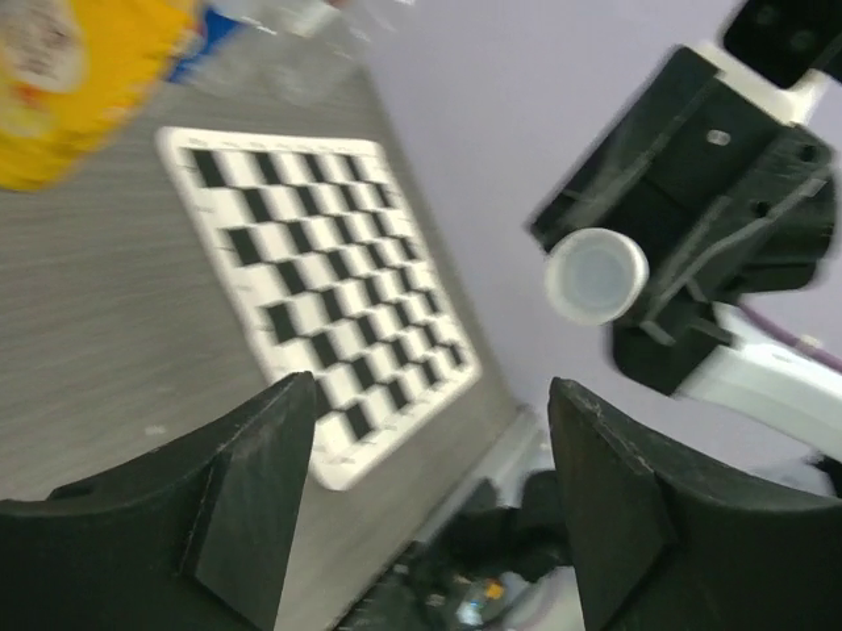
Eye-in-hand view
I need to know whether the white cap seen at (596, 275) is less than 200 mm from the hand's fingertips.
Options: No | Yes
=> Yes
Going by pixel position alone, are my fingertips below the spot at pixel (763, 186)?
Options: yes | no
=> yes
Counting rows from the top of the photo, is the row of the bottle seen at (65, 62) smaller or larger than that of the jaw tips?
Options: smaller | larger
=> smaller
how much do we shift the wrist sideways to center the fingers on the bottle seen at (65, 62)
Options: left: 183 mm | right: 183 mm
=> left: 183 mm
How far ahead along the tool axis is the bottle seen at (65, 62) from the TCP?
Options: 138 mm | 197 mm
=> 197 mm
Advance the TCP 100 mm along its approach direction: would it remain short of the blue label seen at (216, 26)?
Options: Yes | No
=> Yes
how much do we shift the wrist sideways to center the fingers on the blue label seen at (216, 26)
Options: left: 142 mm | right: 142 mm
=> left: 142 mm
